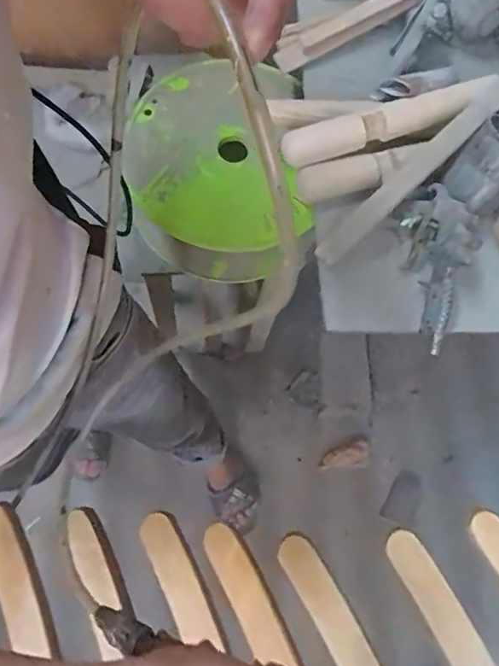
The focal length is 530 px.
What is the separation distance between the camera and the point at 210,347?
1.390m

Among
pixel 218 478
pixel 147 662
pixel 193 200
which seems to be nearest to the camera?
pixel 147 662

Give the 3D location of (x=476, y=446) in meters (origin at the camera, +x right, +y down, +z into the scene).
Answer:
(0.549, 0.263, 1.350)

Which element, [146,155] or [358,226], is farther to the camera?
[146,155]

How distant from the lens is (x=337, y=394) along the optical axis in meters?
1.370

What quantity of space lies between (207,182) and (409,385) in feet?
3.003

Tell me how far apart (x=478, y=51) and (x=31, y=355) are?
731 mm

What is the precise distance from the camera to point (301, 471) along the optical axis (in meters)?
1.358

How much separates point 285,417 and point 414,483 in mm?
348

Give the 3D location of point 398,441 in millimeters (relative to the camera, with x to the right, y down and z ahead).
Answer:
(381, 266, 1421)

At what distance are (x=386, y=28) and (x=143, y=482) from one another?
40.83 inches

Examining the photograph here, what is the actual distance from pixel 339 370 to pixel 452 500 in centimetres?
38.9

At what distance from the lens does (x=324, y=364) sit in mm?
1379

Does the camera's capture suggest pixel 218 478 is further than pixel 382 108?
Yes

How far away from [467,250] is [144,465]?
0.946m

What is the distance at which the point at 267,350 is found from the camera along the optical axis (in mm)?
1391

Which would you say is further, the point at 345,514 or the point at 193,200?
the point at 345,514

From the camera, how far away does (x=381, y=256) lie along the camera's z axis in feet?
2.135

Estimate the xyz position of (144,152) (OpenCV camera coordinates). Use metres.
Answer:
(-0.149, -0.261, 0.729)

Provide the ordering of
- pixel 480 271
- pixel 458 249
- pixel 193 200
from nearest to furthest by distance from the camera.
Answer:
pixel 458 249 < pixel 480 271 < pixel 193 200

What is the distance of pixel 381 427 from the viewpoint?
1445 millimetres

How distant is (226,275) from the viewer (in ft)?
2.689

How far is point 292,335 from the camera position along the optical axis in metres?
1.385
